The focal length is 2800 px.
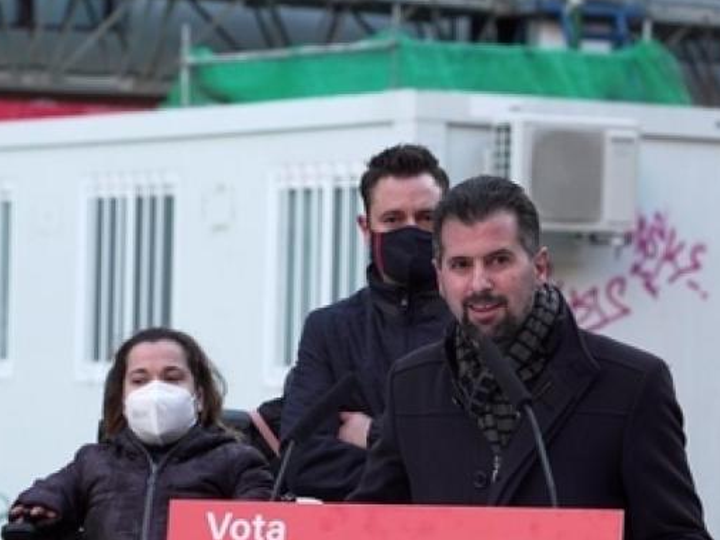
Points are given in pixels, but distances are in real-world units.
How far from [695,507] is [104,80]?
2081 centimetres

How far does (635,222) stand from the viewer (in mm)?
15266

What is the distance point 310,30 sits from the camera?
1051 inches

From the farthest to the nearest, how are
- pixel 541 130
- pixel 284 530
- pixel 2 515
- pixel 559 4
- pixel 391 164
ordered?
pixel 559 4 → pixel 2 515 → pixel 541 130 → pixel 391 164 → pixel 284 530

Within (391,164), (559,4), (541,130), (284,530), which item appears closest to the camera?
(284,530)

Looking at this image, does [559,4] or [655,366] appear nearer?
[655,366]

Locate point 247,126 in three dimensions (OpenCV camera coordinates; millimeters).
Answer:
(-655, -837, 16254)

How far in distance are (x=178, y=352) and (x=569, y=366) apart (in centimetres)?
291

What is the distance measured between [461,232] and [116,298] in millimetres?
12800

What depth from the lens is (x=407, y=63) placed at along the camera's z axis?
710 inches

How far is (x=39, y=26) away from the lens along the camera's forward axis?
25397 millimetres

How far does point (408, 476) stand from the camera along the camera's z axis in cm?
510

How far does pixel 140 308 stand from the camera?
17.4 meters

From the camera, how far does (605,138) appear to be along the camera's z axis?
49.1 feet

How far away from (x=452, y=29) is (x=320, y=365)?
20.1 metres

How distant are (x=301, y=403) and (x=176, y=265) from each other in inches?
386

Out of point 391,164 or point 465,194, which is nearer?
point 465,194

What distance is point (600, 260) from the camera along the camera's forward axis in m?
15.4

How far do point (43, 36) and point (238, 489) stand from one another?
726 inches

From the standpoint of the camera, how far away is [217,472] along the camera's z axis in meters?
7.47

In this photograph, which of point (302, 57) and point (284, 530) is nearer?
point (284, 530)

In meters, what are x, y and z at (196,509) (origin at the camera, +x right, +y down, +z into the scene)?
(-0.28, 0.41, 4.76)

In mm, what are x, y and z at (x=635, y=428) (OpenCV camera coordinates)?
(486, 279, 4937)
